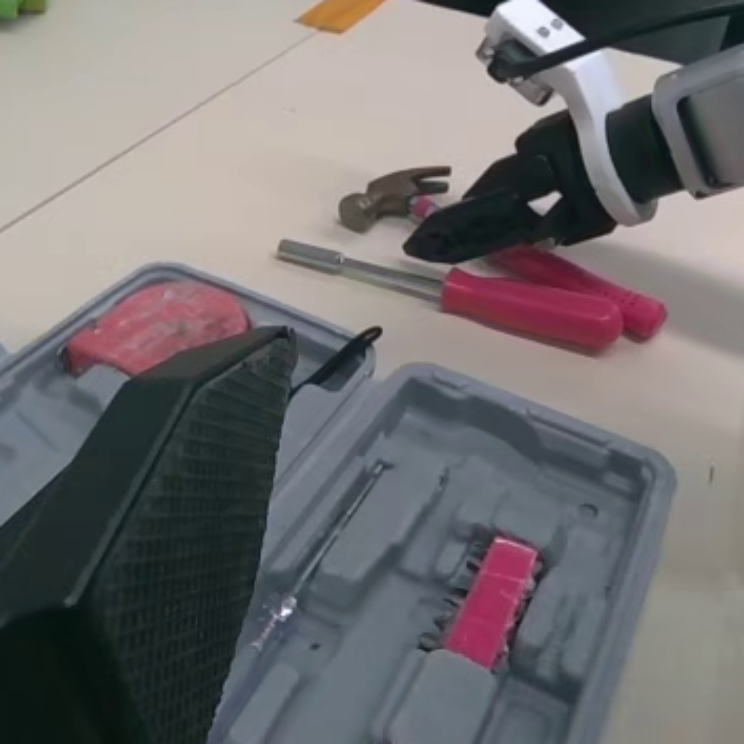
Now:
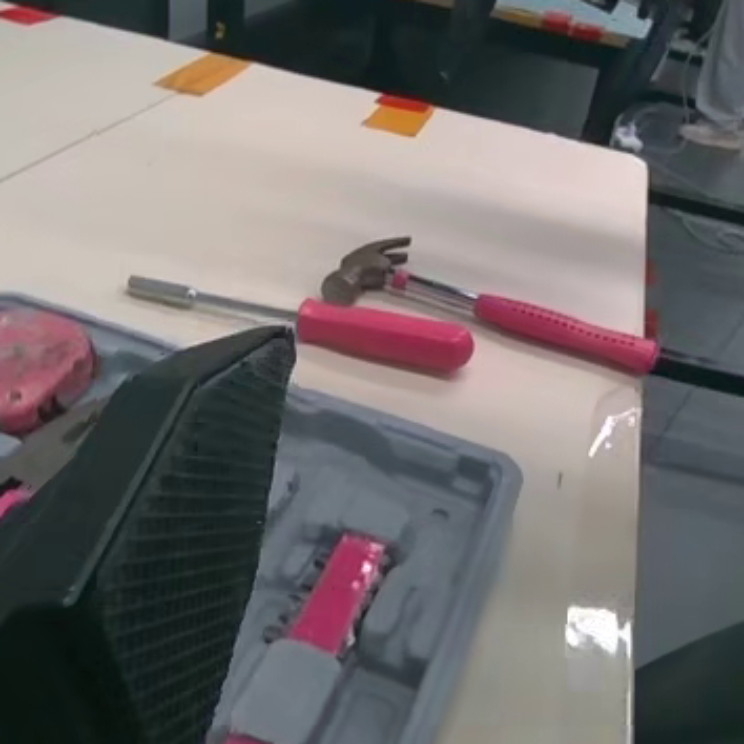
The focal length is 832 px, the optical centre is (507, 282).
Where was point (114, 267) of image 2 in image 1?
[266, 232]
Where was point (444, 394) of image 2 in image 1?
[594, 374]
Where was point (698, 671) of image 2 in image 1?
out of view
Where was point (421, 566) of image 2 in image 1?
[572, 570]
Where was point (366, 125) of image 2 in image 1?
hidden
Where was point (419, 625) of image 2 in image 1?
[573, 638]
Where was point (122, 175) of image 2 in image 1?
[269, 125]
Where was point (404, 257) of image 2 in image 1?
hidden
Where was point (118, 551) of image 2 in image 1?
on the gripper
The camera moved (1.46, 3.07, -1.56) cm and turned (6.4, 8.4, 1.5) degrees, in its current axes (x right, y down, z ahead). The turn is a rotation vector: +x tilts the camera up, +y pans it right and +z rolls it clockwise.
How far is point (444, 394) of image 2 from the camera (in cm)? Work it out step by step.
In image 1: (594, 374)
Lens distortion: small
Corrected for the turn = (594, 374) rotated by (-6.4, -8.4, -1.5) degrees = (476, 468)
Disparity in y = 468 - 394 = 74 px
Pixels from centre = 468 - 282 = 186 px
Depth = (focal length * move down - pixels from centre * move ahead) / disparity = (832 * 3.07 - 186 * (-1.56)) / 74 = (2554.24 - (-290.16)) / 74 = 2844.4 / 74 = 38.4 cm
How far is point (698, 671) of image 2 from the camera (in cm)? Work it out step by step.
In image 1: out of view, so can't triangulate
Estimated depth: about 43.0 cm
